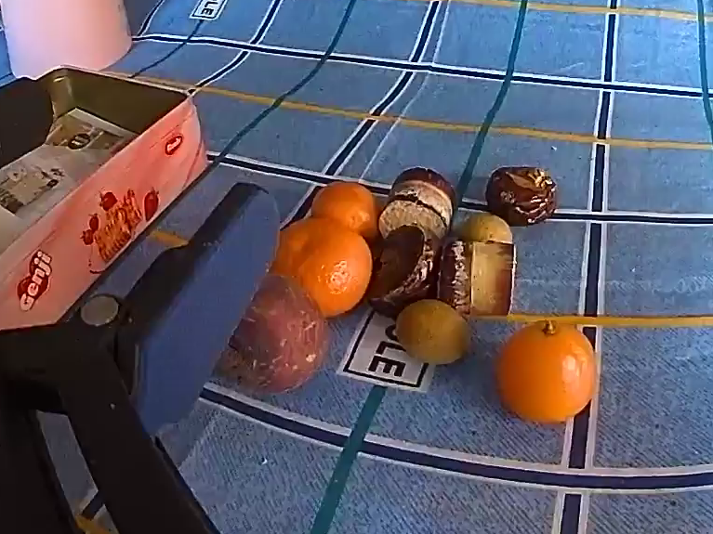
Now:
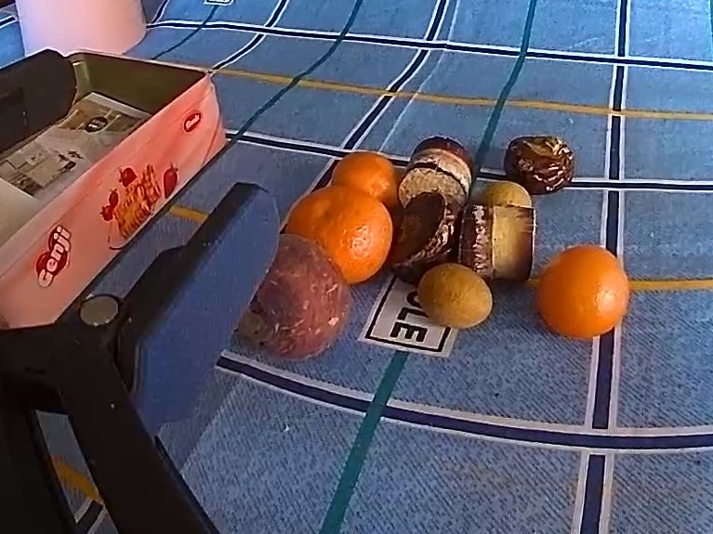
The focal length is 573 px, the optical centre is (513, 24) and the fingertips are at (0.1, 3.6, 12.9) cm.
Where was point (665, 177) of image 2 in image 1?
[648, 210]
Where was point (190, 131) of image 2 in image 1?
[171, 154]
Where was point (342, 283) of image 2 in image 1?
[320, 319]
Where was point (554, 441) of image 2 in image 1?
[530, 480]
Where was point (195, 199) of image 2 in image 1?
[175, 223]
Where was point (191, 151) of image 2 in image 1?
[171, 175]
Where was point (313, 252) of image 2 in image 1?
[291, 289]
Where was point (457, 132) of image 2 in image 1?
[439, 160]
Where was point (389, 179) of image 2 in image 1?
[369, 211]
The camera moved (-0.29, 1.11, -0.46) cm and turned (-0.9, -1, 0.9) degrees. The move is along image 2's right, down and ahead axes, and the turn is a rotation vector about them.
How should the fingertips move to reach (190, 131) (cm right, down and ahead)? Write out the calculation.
In image 1: (171, 154)
Lens distortion: too large to triangulate
Depth by eye ≈ 28.8 cm
Right of the camera ≈ -18.6 cm
Down from the camera ≈ 6.2 cm
From the fingertips = (right, down, depth) − fingertips = (-18.6, 6.2, 28.8) − (0.1, 3.6, 12.9) = (-18.7, 2.6, 15.9) cm
Between the fingers? no
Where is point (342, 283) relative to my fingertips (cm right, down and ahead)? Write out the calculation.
In image 1: (320, 319)
Lens distortion: too large to triangulate
Depth by eye ≈ 18.7 cm
Right of the camera ≈ -6.2 cm
Down from the camera ≈ 9.5 cm
From the fingertips = (right, down, depth) − fingertips = (-6.2, 9.5, 18.7) − (0.1, 3.6, 12.9) = (-6.3, 5.9, 5.8) cm
Between the fingers? no
